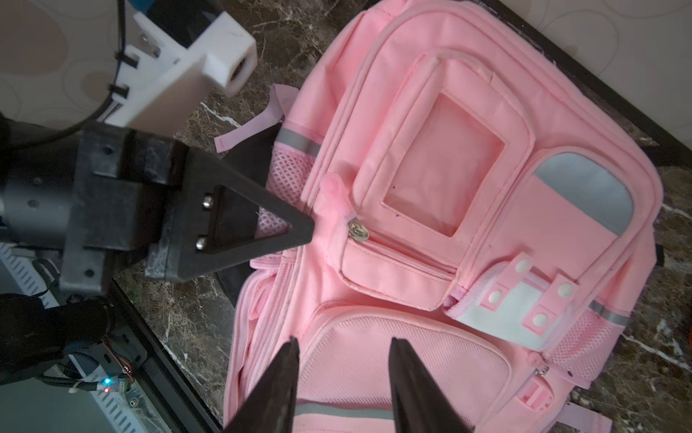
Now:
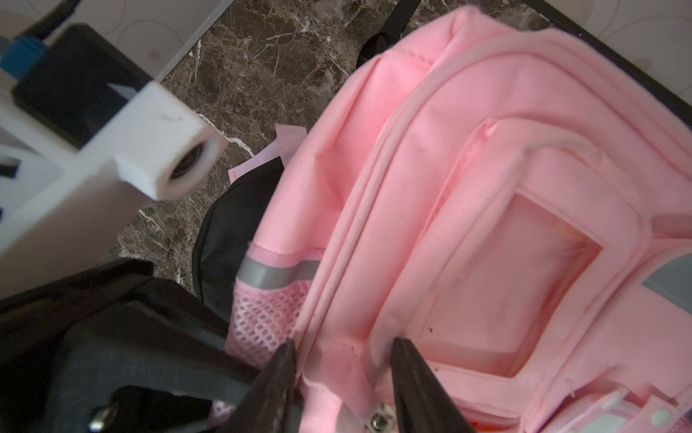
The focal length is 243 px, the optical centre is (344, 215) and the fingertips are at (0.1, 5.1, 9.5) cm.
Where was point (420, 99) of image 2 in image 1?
[386, 34]
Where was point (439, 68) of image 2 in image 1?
[397, 17]
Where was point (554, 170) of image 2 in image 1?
[462, 79]
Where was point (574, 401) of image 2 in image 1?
[496, 263]
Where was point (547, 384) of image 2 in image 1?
[476, 247]
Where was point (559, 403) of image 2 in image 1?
[485, 265]
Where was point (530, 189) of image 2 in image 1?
[449, 91]
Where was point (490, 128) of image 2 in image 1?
[427, 56]
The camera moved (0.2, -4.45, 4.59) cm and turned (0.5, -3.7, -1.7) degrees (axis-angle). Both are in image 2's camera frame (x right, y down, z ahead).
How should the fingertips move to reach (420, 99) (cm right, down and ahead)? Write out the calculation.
In image 1: (386, 34)
Lens distortion: small, but non-square pixels can throw off triangulation
Depth ~ 8.2 cm
Right of the camera ~ 2.6 cm
Down from the camera ~ -3.7 cm
From the fingertips = (right, down, depth) - fingertips = (2.6, -3.7, 8.2) - (0.1, 5.1, 9.5) = (2.5, -8.8, -1.3) cm
Between the fingers? no
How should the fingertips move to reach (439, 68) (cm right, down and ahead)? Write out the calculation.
In image 1: (397, 17)
Lens distortion: small, but non-square pixels can throw off triangulation
Depth ~ 8.6 cm
Right of the camera ~ 3.4 cm
Down from the camera ~ -4.9 cm
From the fingertips = (right, down, depth) - fingertips = (3.4, -4.9, 8.6) - (0.1, 5.1, 9.5) = (3.3, -10.0, -0.9) cm
Between the fingers? no
